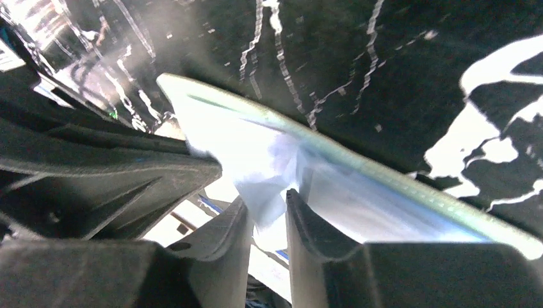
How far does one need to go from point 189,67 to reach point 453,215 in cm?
12.0

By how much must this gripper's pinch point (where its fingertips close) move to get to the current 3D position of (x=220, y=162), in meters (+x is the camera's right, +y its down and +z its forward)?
(-0.027, -0.016, 0.009)

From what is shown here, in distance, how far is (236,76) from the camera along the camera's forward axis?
11.1 cm

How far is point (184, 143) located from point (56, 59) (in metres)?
0.19

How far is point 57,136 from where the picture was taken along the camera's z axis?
0.364 ft

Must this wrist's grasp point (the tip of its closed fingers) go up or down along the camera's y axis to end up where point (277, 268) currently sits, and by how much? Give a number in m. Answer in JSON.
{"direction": "down", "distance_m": 0.146}

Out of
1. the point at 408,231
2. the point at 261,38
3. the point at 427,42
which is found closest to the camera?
the point at 427,42

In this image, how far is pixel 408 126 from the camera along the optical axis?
0.08 m

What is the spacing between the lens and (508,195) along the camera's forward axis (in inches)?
3.09

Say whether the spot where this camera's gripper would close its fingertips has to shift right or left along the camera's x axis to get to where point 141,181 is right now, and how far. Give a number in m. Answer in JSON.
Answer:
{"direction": "left", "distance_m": 0.062}

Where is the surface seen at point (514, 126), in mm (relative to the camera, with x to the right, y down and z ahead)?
(56, -7, 63)

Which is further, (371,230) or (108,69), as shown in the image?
(108,69)

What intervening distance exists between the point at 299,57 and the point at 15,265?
3.07 inches

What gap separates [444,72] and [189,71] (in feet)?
0.34

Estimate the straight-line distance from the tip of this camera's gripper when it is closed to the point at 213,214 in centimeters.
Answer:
23.7

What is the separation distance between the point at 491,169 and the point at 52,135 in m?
0.15

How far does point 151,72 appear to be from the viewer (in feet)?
0.50

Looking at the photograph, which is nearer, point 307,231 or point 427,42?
point 427,42

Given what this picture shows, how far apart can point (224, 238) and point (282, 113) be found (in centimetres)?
5.4

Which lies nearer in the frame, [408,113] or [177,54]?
[408,113]

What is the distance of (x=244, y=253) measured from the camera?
0.11 metres

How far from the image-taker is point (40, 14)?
0.602 ft

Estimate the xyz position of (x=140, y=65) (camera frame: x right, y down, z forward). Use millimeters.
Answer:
(-73, -51, 153)

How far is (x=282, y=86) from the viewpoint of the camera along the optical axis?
9.9 centimetres

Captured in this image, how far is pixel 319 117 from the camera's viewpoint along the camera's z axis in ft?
0.33

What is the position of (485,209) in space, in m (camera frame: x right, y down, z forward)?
(0.068, 0.017, 0.088)

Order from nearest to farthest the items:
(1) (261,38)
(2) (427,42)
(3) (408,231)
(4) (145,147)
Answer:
(2) (427,42)
(1) (261,38)
(3) (408,231)
(4) (145,147)
